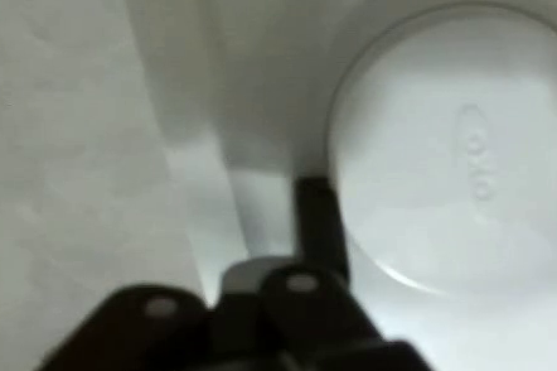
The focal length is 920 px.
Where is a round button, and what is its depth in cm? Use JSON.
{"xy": [476, 123], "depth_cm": 15.7}
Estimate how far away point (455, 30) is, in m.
0.153
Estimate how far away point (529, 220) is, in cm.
16.1
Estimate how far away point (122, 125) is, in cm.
43.9
